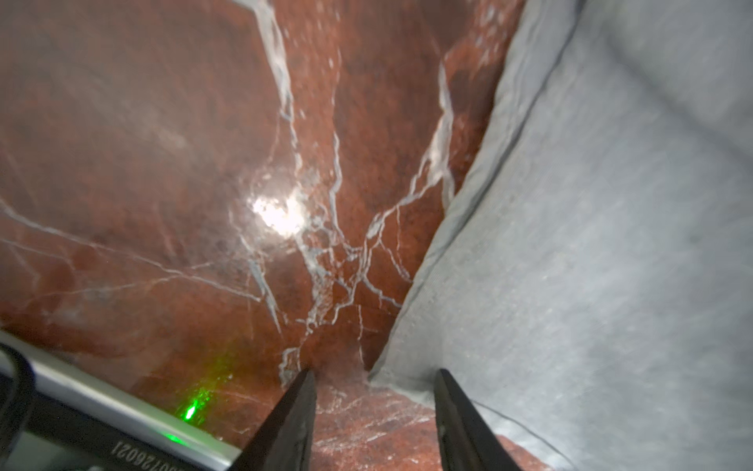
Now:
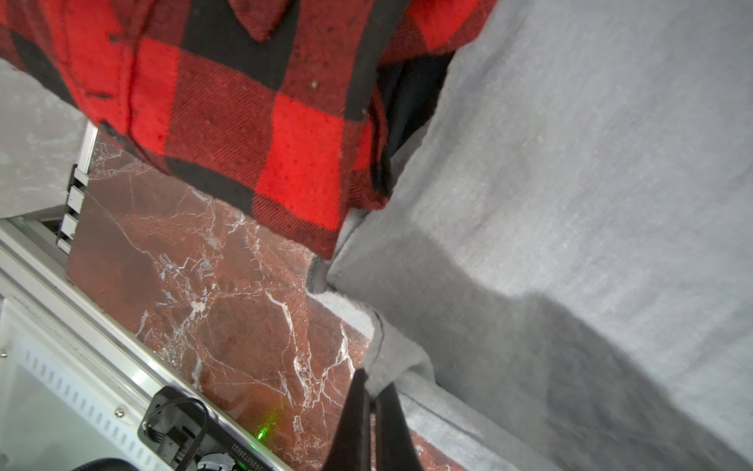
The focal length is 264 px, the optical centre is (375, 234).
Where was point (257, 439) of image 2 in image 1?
[183, 421]
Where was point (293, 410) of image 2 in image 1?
[282, 337]
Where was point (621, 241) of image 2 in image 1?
out of view
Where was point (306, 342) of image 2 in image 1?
[331, 140]
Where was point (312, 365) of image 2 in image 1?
[343, 208]
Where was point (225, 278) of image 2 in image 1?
out of view
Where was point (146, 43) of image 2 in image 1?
out of view
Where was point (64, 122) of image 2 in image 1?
out of view
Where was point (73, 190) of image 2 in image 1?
out of view
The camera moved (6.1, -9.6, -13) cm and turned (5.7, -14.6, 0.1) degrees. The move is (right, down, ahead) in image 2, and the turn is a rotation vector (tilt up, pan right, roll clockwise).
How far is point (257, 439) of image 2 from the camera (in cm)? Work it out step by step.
Same point in image 1: (183, 421)
Lens distortion: small, but non-square pixels can throw off triangulation
Depth by eye ≈ 24.1 cm
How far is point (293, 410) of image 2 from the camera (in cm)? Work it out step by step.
Same point in image 1: (282, 337)
Lens distortion: small, but non-square pixels can throw off triangulation
Depth by eye ≈ 22.4 cm
